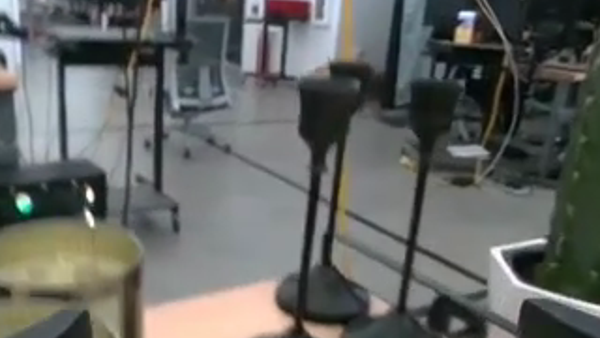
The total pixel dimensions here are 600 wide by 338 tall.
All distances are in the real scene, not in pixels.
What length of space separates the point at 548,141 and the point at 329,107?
14.275 ft

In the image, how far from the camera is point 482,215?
3800mm

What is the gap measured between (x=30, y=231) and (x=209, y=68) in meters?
3.94

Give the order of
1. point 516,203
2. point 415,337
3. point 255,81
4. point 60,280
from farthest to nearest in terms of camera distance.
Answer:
point 255,81
point 516,203
point 415,337
point 60,280

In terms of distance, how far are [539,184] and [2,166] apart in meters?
3.54

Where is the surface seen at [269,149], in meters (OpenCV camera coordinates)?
(-0.249, -0.144, 4.690)

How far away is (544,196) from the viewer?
431.5 cm

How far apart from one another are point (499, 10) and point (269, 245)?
2669mm

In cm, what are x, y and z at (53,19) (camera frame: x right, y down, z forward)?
(-122.4, -73.7, 296.6)

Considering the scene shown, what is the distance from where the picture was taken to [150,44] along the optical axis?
9.143ft

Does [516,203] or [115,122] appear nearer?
[115,122]

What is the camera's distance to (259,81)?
5.70 meters

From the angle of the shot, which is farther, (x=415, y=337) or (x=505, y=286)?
(x=505, y=286)

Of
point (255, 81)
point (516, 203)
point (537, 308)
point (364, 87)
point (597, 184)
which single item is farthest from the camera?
point (255, 81)

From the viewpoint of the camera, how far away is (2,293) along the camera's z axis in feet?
0.79

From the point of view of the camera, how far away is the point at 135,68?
2.75 meters

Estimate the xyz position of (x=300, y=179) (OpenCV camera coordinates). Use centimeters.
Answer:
(-0.4, 7.5, 408.4)

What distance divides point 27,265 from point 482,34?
4688 millimetres

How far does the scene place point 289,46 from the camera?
5.48 meters

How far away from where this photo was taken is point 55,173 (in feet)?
7.67

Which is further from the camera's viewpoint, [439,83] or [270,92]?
[270,92]

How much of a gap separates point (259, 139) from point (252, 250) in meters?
2.10

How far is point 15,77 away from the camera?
234.8 cm
